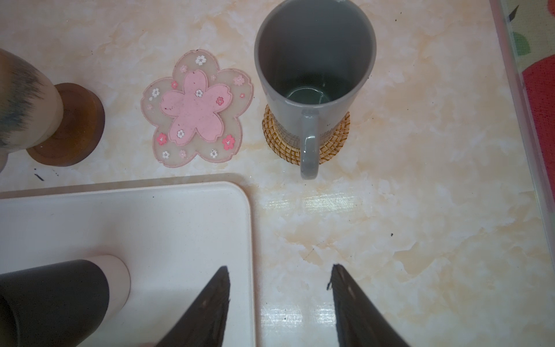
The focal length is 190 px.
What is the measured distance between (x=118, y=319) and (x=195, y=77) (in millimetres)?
294

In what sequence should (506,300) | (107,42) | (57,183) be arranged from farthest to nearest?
(107,42) → (57,183) → (506,300)

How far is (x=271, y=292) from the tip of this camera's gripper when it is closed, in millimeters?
151

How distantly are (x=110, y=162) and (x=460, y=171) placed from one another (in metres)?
0.43

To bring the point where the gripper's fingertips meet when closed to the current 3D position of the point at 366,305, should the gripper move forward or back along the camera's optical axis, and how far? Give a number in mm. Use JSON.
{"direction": "back", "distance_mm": 27}

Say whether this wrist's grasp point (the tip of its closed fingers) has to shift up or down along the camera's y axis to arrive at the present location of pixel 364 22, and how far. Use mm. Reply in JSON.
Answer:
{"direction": "up", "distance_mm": 139}

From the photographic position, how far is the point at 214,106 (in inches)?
10.10

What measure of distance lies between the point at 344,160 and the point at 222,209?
158 millimetres

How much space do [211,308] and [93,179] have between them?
0.29 metres

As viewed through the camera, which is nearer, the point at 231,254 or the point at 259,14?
the point at 231,254

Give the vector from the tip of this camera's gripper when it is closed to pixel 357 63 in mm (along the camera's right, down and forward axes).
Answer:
(59, -123, 52)

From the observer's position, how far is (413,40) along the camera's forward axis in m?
0.25

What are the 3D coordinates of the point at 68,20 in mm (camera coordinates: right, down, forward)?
(-328, -209, 300)

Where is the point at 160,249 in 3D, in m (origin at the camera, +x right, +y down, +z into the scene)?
(-0.145, 0.095, 0.235)

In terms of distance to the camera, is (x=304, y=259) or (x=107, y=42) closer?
(x=304, y=259)

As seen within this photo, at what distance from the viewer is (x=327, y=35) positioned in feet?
0.52

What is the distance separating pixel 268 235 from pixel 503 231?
0.26 metres

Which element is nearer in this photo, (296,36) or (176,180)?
(296,36)

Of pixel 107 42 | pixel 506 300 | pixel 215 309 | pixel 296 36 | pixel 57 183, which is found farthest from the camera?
pixel 107 42

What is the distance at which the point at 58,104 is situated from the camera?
223 millimetres

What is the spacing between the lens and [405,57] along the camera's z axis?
24.7cm

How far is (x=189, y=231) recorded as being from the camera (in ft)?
0.77

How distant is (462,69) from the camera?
23.8cm

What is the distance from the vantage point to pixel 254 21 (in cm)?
27.3

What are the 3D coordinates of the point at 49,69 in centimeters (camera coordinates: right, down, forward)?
(-34.3, -13.4, 28.9)

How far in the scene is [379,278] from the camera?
213 mm

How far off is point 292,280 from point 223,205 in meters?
0.11
